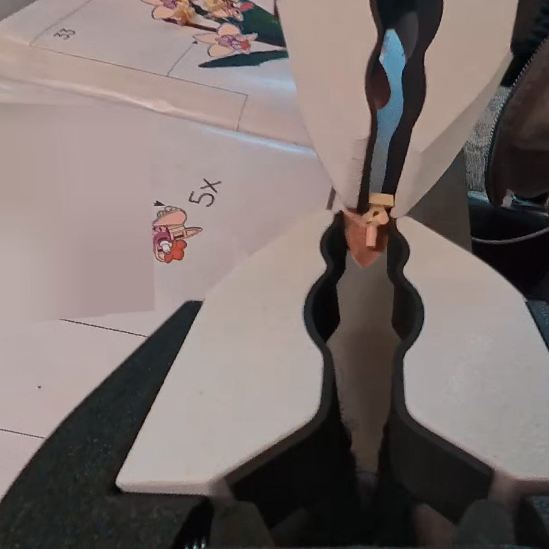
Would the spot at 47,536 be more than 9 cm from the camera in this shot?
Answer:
no
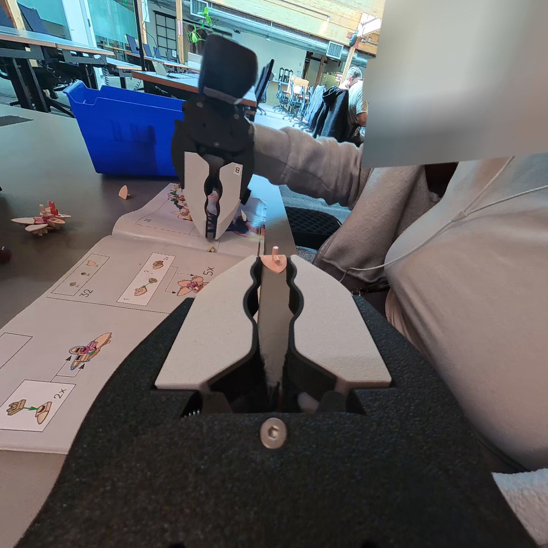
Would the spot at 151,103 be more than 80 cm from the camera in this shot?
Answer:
no
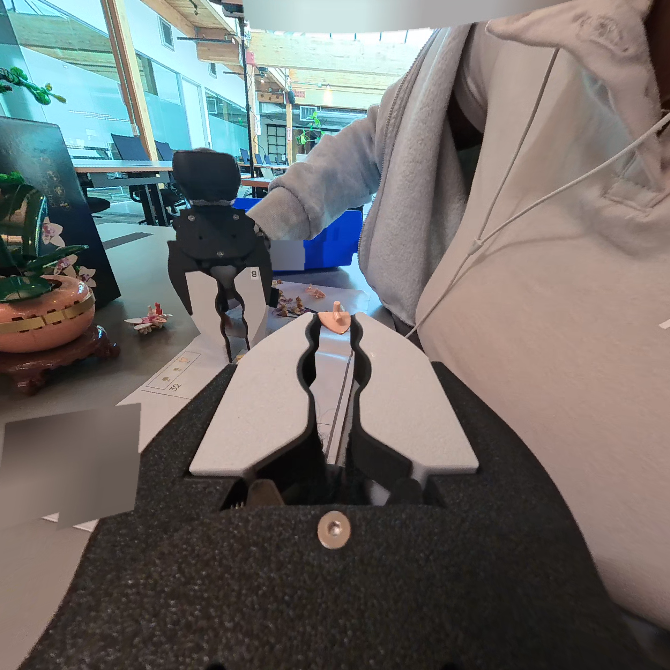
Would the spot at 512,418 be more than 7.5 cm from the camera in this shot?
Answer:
yes
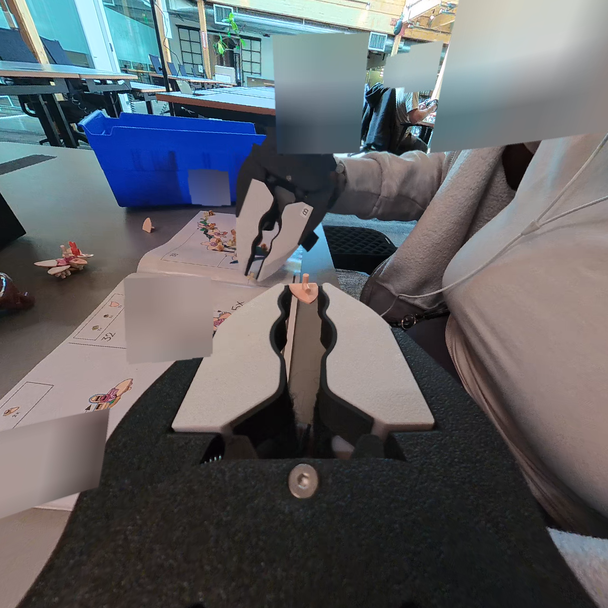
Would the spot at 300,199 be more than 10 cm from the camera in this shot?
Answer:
yes
